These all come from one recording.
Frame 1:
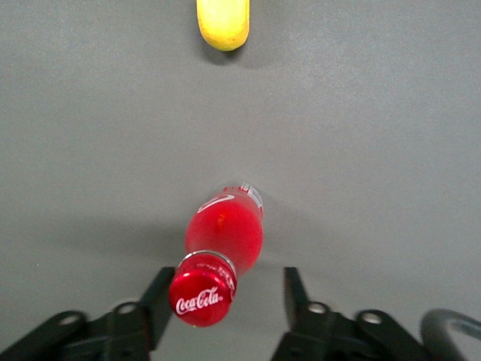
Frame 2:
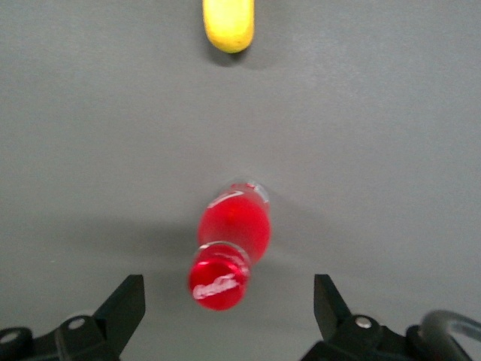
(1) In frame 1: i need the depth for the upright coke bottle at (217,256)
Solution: 4.9in
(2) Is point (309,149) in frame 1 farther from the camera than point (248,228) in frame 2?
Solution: yes
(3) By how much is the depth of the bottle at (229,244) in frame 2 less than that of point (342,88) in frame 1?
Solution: 5.8in
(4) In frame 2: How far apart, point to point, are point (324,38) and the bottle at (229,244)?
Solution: 9.6in
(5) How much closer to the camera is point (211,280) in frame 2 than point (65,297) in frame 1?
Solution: 7.7in
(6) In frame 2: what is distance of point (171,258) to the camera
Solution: 12.6in
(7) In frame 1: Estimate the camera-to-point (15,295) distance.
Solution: 12.5in
